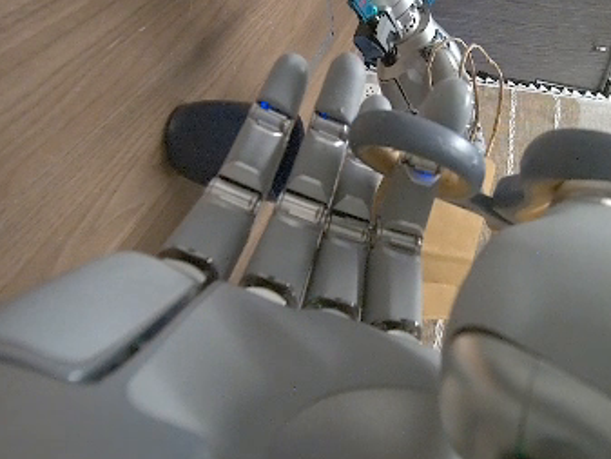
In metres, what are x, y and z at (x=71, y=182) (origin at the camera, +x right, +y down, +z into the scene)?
(-0.155, -0.031, 0.319)

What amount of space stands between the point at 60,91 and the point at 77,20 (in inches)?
1.76

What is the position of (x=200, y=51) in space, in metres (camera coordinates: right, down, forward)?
(-0.097, -0.160, 0.417)

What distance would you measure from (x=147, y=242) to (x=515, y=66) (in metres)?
2.038

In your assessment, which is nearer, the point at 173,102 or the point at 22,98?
the point at 22,98

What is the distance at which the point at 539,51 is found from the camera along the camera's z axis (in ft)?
5.807

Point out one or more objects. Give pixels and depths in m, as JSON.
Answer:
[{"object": "mug", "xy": [213, 142], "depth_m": 0.372}]

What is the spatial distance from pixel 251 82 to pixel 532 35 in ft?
6.004

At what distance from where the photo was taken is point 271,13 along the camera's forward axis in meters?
0.526

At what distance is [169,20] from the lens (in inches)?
14.68

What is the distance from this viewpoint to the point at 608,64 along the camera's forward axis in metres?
1.684

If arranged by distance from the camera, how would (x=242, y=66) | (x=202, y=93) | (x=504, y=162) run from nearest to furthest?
1. (x=202, y=93)
2. (x=242, y=66)
3. (x=504, y=162)

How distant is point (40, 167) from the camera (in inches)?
11.72

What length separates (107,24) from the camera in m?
0.320

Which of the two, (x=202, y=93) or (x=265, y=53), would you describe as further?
(x=265, y=53)

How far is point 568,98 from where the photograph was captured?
3.001ft

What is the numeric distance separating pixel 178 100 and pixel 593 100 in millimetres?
1016

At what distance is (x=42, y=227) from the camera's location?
0.307 m
